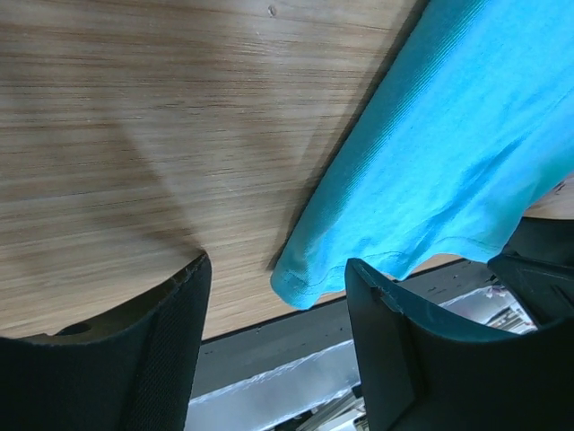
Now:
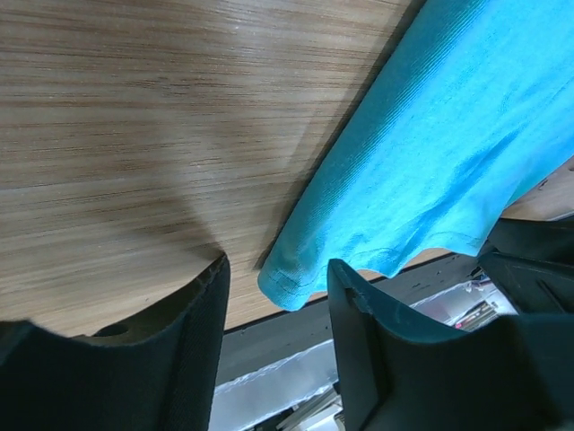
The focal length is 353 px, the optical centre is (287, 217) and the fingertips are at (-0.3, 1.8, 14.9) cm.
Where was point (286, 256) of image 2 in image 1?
[295, 257]
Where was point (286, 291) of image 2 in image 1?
[296, 291]
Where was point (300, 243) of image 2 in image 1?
[308, 246]
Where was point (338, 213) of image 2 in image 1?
[345, 217]
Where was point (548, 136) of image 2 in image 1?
[557, 142]
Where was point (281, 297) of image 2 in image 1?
[291, 297]
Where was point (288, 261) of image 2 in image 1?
[297, 262]
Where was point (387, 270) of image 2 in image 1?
[397, 273]
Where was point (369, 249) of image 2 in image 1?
[379, 252]
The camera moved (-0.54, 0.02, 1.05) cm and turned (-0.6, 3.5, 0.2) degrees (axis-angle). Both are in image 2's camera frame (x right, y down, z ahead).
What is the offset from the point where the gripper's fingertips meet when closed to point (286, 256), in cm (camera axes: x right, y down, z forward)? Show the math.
In image 1: (295, 257)
Lens distortion: small
Corrected for the turn = (295, 257) rotated by (0.6, -3.5, -0.2) degrees = (274, 253)
Disparity in x = 274 - 286 = -12 px
Pixels from centre = 274 - 287 = -13 px
Depth = (focal length * move right - pixels from centre * move ahead) / disparity = (353 * (-0.54) - (-13) * 1.05) / (-12) = (-190.62 - (-13.65)) / (-12) = -176.97 / (-12) = 14.7 cm
Right of the camera = (x - centre x) * depth / focal length = (286 - 287) * 14.7 / 353 = 0.0 cm
Down from the camera = (y - centre y) * depth / focal length = (256 - 217) * 14.7 / 353 = 1.6 cm
Offset = (right, down, depth) - fingertips = (0.0, 1.6, 14.7) - (-0.3, 1.8, 14.9) = (0.3, -0.2, -0.2) cm
Would closing now pinch that exact spot? yes
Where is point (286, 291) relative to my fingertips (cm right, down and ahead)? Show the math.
In image 1: (296, 291)
Lens distortion: small
Corrected for the turn = (296, 291) rotated by (0.6, -3.5, -0.2) degrees = (275, 287)
Disparity in x = 275 - 286 = -11 px
Pixels from centre = 275 - 287 = -12 px
Depth = (focal length * move right - pixels from centre * move ahead) / disparity = (353 * (-0.54) - (-12) * 1.05) / (-11) = (-190.62 - (-12.6)) / (-11) = -178.02 / (-11) = 16.2 cm
Right of the camera = (x - centre x) * depth / focal length = (286 - 287) * 16.2 / 353 = 0.0 cm
Down from the camera = (y - centre y) * depth / focal length = (291 - 217) * 16.2 / 353 = 3.4 cm
Offset = (right, down, depth) - fingertips = (0.0, 3.4, 16.2) - (-0.3, 1.8, 14.9) = (0.3, 1.6, 1.3) cm
Would closing now pinch that exact spot? no
